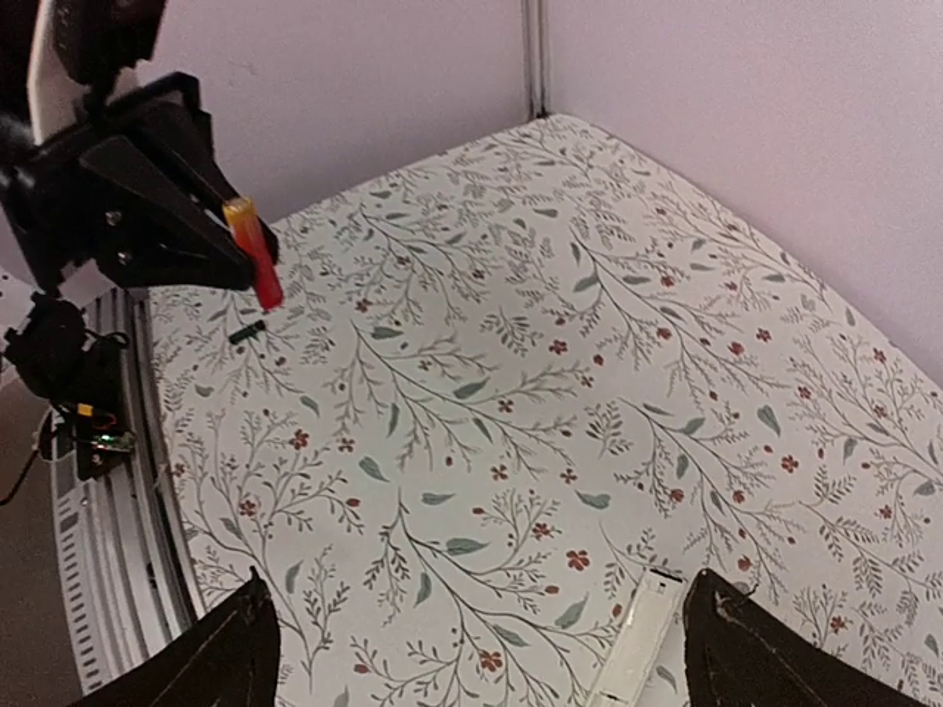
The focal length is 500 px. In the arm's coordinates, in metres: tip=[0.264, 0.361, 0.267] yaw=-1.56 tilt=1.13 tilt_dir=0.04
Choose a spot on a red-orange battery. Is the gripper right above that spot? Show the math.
Red-orange battery: at (237, 209)
Spot straight below the gripper: (513, 670)
Offset right in the image ≈ -0.075 m
Offset up in the image ≈ 0.113 m
Image right, in the arm's axes = (cos(yaw), sin(yaw)) = (cos(-1.56), sin(-1.56)) = (0.011, -1.000)
Image up, in the arm's axes = (-sin(yaw), cos(yaw)) = (1.000, 0.011)
Move = offset right × image right + offset up × image up = -0.075 × (0.011, -1.000) + 0.113 × (1.000, 0.011) = (0.112, 0.076) m
New position = tip + move = (0.264, 0.361) + (0.112, 0.076) = (0.376, 0.437) m
Length of the move = √(0.112² + 0.076²) = 0.135 m
Lined up (within 0.02 m)? 0.135 ≥ 0.02, so no
